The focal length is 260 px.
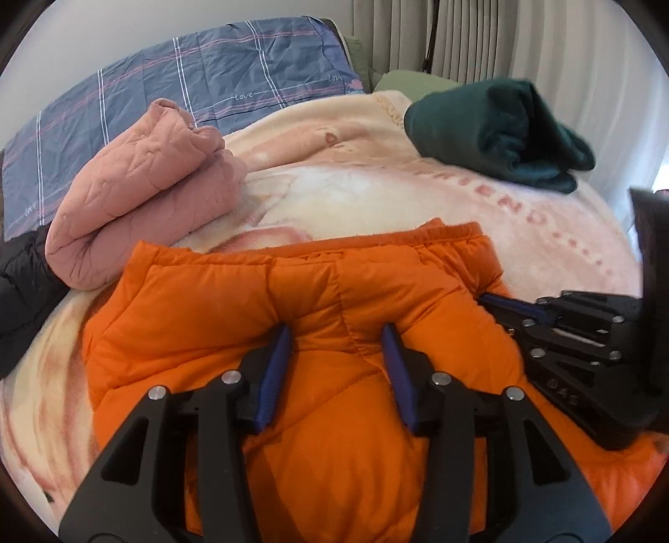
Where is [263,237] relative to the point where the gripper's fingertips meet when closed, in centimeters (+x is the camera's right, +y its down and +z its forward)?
(-5.7, -5.7, 6.3)

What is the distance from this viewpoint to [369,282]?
4.32 inches

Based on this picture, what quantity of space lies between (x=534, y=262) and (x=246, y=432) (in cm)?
22.8

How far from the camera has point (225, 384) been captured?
71 millimetres

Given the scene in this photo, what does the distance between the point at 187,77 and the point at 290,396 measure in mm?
967

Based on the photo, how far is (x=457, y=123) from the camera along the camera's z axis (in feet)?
0.872

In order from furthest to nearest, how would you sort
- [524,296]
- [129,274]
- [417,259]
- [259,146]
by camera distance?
1. [259,146]
2. [524,296]
3. [417,259]
4. [129,274]

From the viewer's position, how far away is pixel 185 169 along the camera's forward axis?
18.0cm

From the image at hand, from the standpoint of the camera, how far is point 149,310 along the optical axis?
8.7 cm

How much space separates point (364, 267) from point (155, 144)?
0.198 m

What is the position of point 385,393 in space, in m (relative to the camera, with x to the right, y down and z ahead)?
(0.018, 0.048, 0.087)

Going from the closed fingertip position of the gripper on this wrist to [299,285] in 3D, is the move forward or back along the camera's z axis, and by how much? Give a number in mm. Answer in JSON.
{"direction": "back", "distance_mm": 23}

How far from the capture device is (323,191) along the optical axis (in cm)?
23.9

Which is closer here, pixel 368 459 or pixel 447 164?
pixel 368 459

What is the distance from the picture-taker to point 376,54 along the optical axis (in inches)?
38.12

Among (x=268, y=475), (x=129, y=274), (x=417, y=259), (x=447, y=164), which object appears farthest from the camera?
(x=447, y=164)

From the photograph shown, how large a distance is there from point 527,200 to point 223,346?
1.031 ft

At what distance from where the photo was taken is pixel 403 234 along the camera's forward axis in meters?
0.138

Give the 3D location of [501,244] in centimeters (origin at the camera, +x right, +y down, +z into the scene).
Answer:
(13.9, -1.9, 18.5)

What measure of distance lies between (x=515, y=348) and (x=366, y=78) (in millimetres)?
1304

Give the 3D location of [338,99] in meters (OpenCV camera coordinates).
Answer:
(0.004, -0.394, 0.512)

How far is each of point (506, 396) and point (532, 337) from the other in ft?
0.188

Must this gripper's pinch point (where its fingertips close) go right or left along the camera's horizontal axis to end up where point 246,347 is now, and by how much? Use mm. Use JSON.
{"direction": "left", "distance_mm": 40}

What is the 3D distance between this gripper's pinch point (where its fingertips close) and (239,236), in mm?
118

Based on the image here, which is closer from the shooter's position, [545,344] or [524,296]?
[545,344]

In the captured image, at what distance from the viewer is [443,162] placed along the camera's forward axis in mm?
357

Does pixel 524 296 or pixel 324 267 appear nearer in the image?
pixel 324 267
